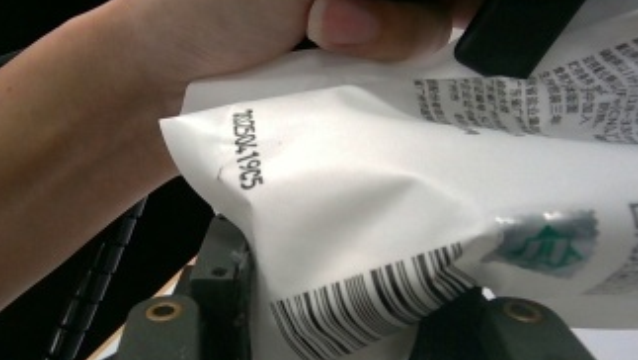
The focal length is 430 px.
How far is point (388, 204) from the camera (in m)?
0.075
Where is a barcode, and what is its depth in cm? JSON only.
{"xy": [340, 317], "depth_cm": 7.5}
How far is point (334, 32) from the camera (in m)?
0.118
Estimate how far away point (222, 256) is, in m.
0.081
